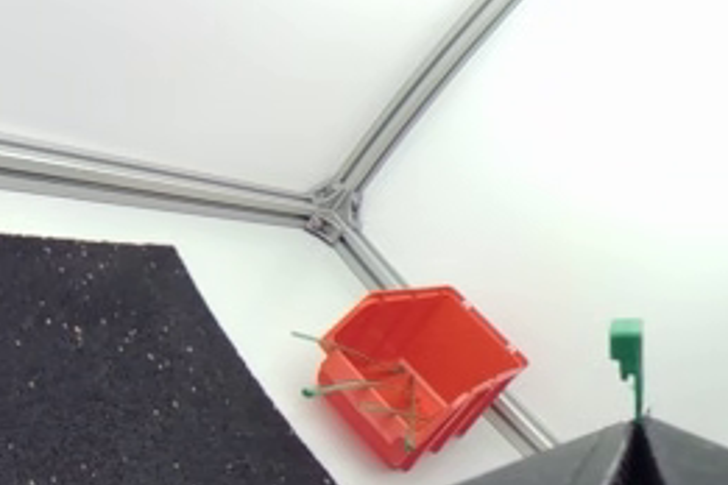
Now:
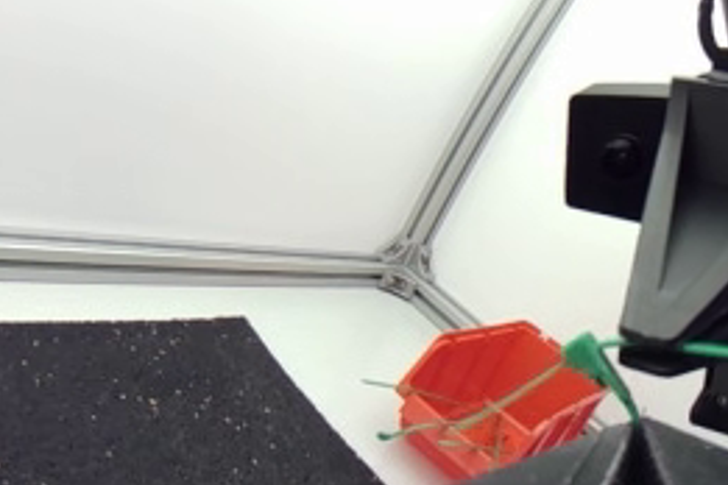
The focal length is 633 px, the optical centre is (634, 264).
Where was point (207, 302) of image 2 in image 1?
[136, 226]
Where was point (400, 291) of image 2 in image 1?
[325, 235]
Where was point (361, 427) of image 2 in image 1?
[284, 380]
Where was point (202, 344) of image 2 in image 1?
[130, 271]
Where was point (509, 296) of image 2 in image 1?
[432, 256]
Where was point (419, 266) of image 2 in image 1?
[348, 212]
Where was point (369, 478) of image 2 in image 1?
[285, 430]
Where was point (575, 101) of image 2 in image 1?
moved
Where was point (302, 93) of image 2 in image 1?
[265, 22]
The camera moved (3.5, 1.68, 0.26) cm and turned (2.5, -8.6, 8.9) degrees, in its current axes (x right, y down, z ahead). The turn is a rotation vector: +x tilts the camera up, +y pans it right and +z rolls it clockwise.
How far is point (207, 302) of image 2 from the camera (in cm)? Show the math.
Match in image 1: (136, 226)
Lens distortion: too large to triangulate
Depth by eye: about 60.1 cm
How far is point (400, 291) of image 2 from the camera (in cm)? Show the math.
Match in image 1: (325, 235)
Lens distortion: too large to triangulate
Depth by eye: about 94.2 cm
